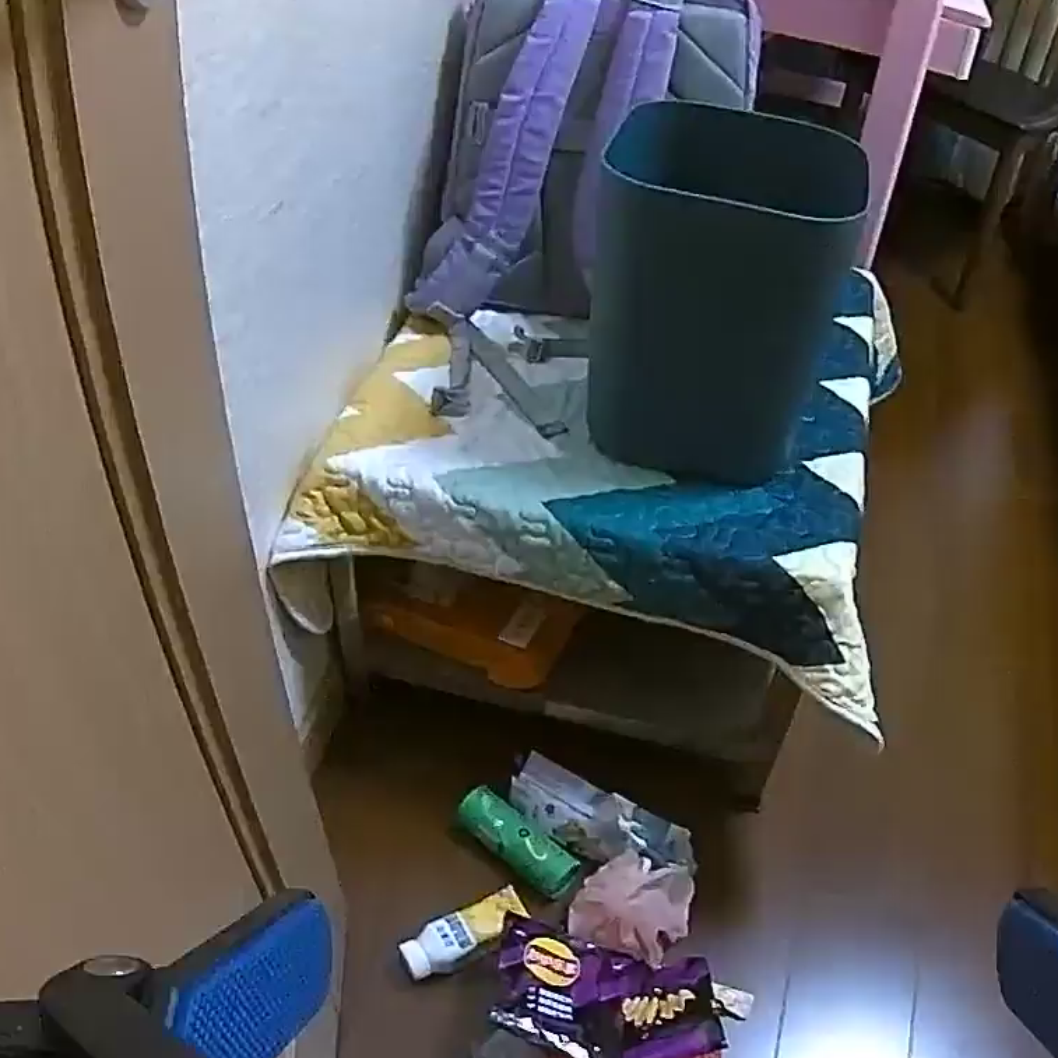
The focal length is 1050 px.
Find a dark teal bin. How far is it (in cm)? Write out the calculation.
Location: (726, 291)
Edge pixels: (592, 275), (833, 314)
Size in the image = √((833 - 592)² + (314 - 275)²) = 244 px
Actual size ≈ 20.1 cm
Depth = focal length × actual size / size in the image = 1050 × 20.1 / 244 = 86.5 cm
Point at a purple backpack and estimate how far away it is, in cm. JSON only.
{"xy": [576, 97], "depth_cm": 95.1}
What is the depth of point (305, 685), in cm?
107.4
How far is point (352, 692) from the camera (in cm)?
118.8
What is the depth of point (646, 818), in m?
1.096
